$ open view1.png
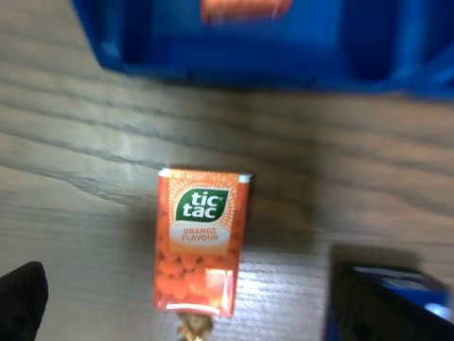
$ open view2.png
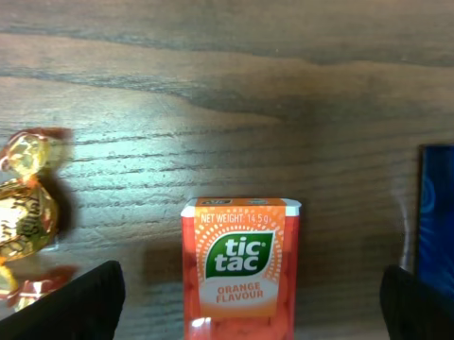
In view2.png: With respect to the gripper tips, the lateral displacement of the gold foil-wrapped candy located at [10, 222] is 0.075m to the left.
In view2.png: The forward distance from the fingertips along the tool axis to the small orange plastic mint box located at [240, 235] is 0.009m.
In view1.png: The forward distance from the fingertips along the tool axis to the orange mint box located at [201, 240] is 0.039m.
